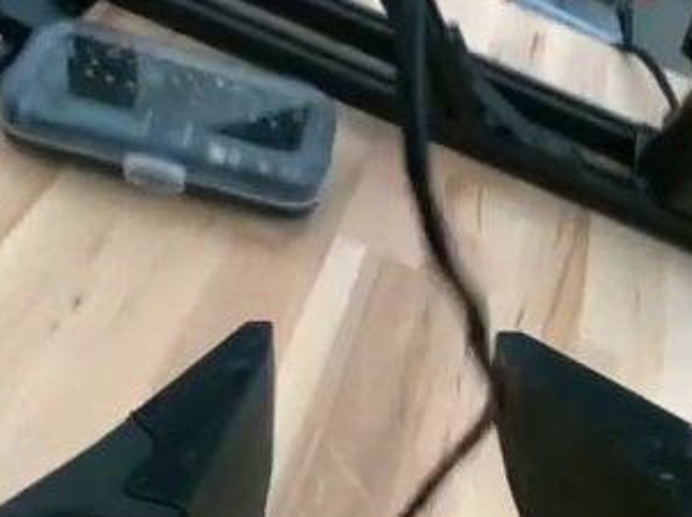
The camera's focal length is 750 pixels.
To turn away from the grey plastic case at (159, 139), should the wrist camera pan left or right?
[A] left [B] right
-> B
Which side of the image has the grey plastic case at (159, 139) in it, left or right?
[A] left [B] right
-> A
